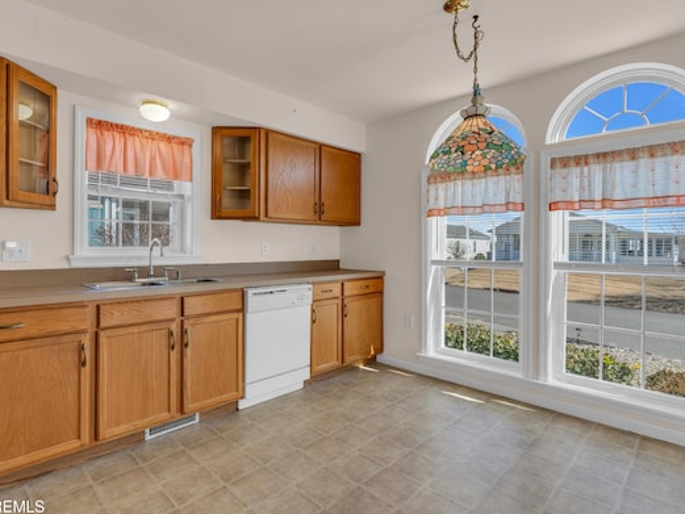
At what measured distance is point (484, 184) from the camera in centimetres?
337

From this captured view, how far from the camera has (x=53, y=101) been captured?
2.44 metres

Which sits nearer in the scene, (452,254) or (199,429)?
(199,429)

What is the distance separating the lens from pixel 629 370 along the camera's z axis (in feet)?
9.28

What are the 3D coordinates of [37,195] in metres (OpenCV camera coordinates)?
(-1.86, -0.38, 2.35)

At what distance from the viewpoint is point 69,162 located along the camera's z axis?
8.65 feet

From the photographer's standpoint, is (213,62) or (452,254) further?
(452,254)

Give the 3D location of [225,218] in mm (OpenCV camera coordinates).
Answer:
(-1026, -335, 3407)

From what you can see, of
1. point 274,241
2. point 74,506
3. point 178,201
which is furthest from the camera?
point 274,241

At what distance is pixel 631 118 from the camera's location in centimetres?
275

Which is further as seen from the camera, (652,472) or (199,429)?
(199,429)

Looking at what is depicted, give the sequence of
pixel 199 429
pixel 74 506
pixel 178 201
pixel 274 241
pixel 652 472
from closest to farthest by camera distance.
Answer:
pixel 74 506 < pixel 652 472 < pixel 199 429 < pixel 178 201 < pixel 274 241

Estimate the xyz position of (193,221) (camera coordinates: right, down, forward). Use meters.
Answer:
(-1.25, -0.30, 3.27)

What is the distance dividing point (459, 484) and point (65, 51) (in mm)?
3292

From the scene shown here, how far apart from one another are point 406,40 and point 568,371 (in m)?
2.69

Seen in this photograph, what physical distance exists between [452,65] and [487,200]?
113cm

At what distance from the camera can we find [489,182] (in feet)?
10.9

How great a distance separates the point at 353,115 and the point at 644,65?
7.61ft

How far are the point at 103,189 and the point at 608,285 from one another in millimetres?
3736

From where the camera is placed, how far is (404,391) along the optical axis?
3.39 metres

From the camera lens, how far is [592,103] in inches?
115

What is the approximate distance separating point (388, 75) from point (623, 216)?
197 centimetres

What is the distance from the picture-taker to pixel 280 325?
319cm
